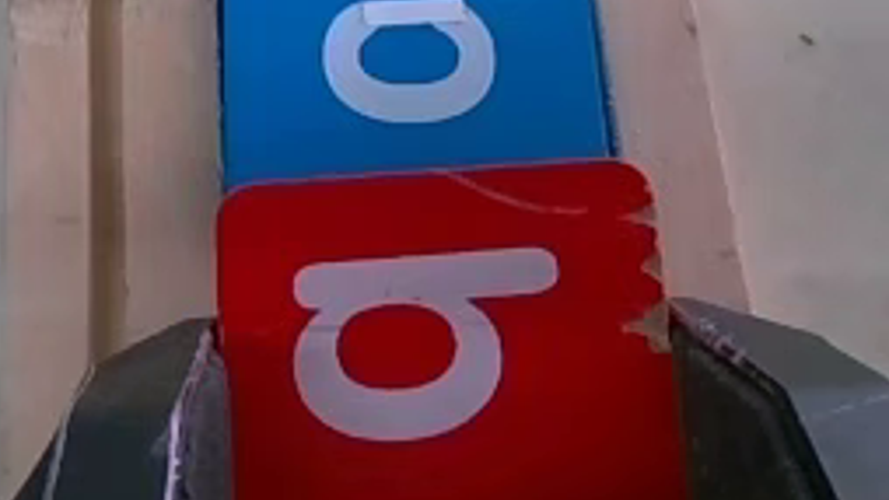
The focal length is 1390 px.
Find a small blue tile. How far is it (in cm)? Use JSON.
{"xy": [393, 33], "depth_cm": 11.5}
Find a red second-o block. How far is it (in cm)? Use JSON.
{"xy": [449, 354], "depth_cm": 9.5}
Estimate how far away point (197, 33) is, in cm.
12.0
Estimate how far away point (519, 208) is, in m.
0.10
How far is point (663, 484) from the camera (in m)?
0.09
